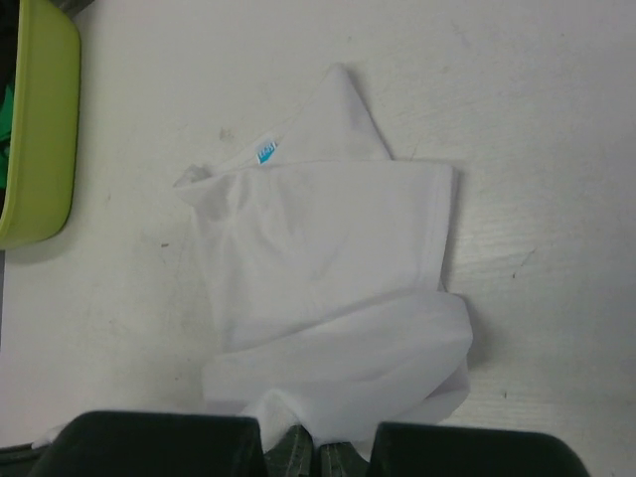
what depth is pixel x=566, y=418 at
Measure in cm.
It's roughly 20.4 centimetres from the lens.
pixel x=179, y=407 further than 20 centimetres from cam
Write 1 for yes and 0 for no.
1
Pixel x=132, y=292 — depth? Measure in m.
Around 0.395 metres.
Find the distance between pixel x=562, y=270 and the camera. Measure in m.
It's about 0.206 metres away.
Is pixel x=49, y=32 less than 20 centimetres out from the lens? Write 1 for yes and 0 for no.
0
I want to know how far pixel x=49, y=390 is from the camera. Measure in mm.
Maybe 482 millimetres.
